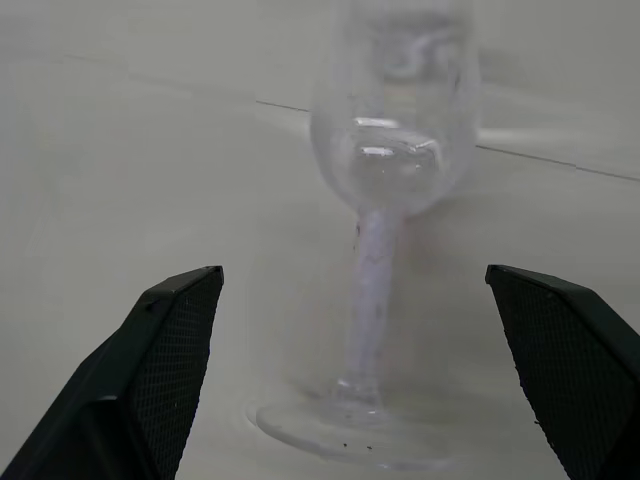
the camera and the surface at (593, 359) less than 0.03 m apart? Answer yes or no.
No
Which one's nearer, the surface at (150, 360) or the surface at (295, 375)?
The surface at (150, 360)
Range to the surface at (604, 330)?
0.065 m
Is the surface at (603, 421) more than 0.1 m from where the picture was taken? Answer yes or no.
No
